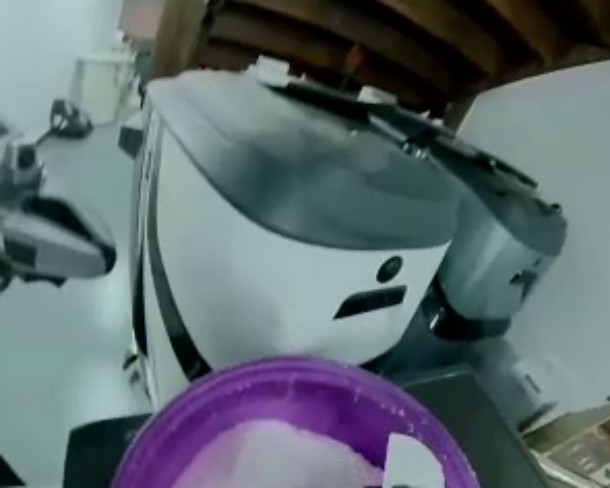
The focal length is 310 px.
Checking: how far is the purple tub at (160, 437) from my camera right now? about 12.0cm
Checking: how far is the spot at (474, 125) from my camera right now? about 143.0cm
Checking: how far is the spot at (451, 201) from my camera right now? about 49.8cm
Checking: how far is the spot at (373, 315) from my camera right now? about 52.6cm
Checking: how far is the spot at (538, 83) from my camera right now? about 112.1cm
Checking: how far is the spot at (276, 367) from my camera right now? about 15.8cm
